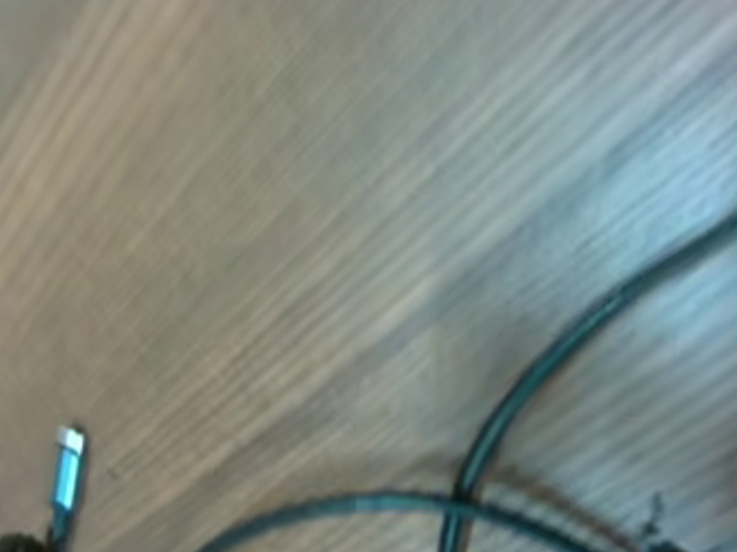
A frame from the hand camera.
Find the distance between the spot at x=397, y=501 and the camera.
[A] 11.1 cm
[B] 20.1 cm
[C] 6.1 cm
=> [B] 20.1 cm
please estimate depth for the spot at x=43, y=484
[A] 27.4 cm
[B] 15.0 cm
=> [A] 27.4 cm
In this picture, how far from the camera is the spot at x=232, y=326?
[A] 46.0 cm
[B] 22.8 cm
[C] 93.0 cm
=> [B] 22.8 cm
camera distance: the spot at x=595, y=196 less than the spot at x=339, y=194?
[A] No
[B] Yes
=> [B] Yes
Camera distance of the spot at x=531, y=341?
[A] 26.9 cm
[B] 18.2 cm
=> [B] 18.2 cm
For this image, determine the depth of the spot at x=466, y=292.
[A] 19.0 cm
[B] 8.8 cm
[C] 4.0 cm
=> [A] 19.0 cm
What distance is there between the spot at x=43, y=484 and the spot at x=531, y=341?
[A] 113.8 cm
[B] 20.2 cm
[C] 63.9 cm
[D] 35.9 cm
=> [B] 20.2 cm
